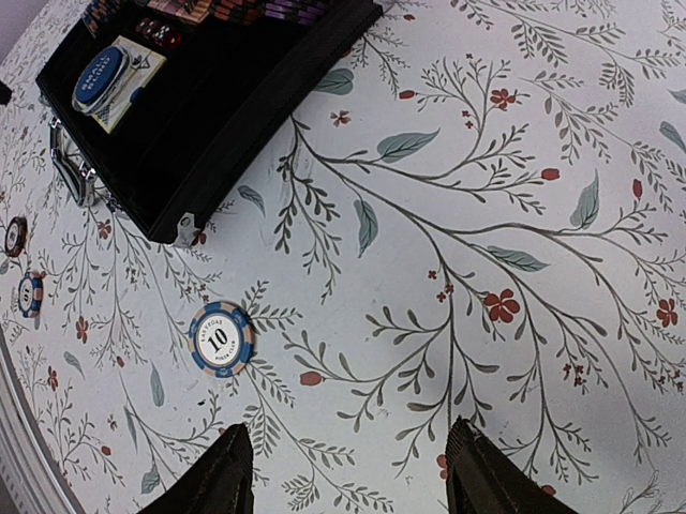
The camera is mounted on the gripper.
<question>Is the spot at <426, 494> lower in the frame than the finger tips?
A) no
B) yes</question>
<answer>B)</answer>
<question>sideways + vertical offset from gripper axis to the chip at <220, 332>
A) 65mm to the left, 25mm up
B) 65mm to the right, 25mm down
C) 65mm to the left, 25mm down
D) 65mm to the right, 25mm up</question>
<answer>C)</answer>
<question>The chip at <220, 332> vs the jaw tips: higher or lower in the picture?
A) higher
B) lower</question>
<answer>A)</answer>
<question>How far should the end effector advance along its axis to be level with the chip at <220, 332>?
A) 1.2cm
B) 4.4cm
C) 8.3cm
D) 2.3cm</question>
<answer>C)</answer>
